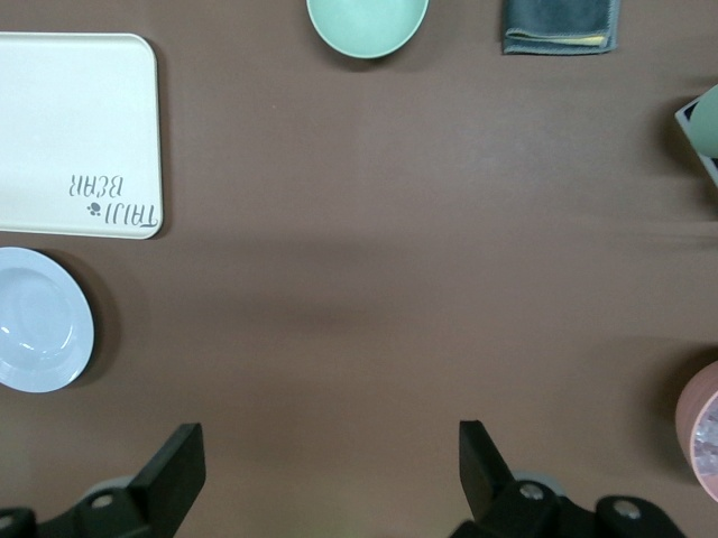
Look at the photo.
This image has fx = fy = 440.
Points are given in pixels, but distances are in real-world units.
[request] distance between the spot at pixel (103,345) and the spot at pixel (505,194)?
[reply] Somewhere around 615 mm.
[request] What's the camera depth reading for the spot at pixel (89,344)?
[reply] The camera is 616 mm from the spot at pixel (89,344).
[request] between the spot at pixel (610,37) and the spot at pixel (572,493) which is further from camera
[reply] The spot at pixel (572,493) is deeper.
